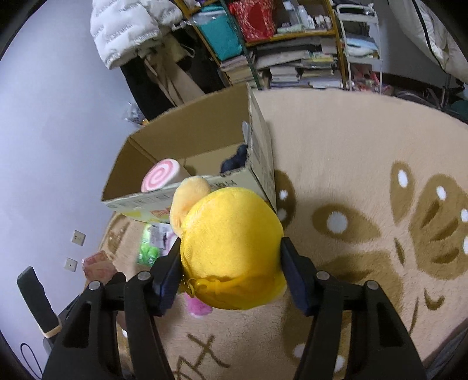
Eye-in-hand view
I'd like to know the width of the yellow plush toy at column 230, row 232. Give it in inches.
Looks like 2.3 inches.

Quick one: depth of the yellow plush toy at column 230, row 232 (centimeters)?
Looks like 9.9 centimeters.

